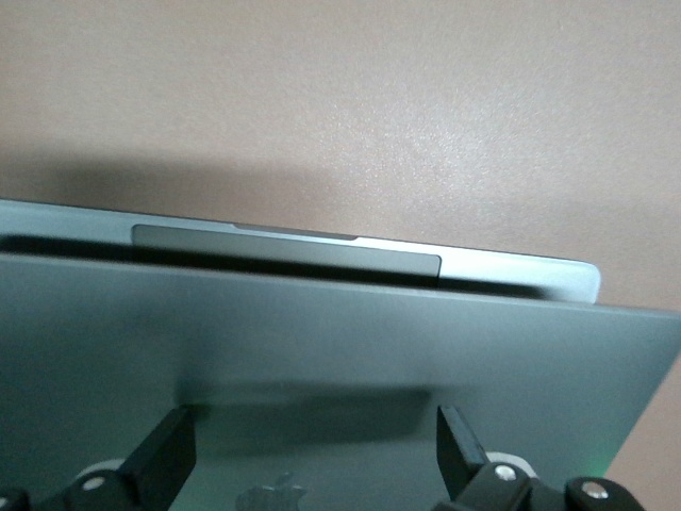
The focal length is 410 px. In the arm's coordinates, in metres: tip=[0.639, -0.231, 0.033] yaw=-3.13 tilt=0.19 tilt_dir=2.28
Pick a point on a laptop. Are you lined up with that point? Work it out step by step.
Laptop: at (317, 377)
Spot straight below the gripper: (317, 416)
Offset right in the image ≈ 0.000 m
Offset up in the image ≈ 0.021 m
Image right, in the arm's axes = (cos(yaw), sin(yaw)) = (cos(-3.13), sin(-3.13)) = (-1.000, -0.012)
Image up, in the arm's axes = (-sin(yaw), cos(yaw)) = (0.012, -1.000)
Move = offset right · image right + offset up · image up = 0.000 · (-1.000, -0.012) + 0.021 · (0.012, -1.000) = (0.000, -0.021) m
Target = tip + move = (0.639, -0.231) + (0.000, -0.021) = (0.639, -0.252) m
Distance to move = √(0.000² + (-0.021)²) = 0.021 m
Lined up (within 0.02 m)? 0.021 ≥ 0.02, so no
